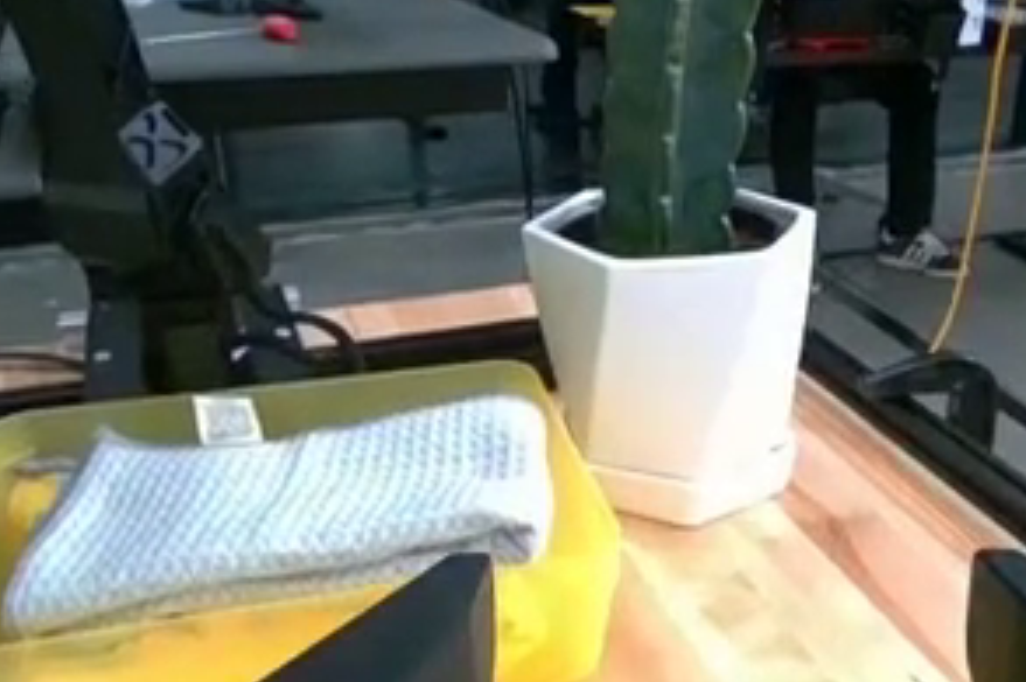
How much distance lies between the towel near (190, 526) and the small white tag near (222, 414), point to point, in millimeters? 85 millimeters
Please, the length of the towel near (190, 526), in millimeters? 194 millimeters
